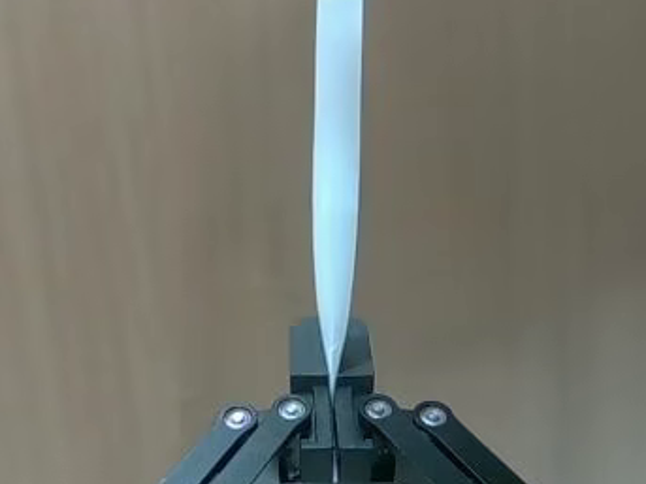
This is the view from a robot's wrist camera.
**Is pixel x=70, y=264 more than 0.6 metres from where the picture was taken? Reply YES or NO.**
NO

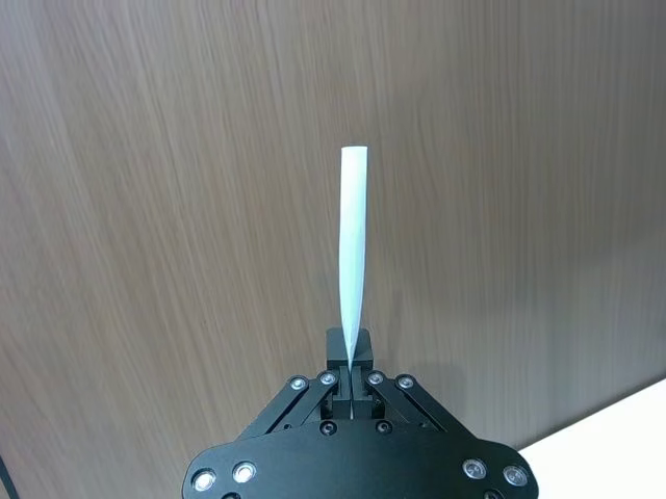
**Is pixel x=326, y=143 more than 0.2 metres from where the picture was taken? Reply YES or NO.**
YES

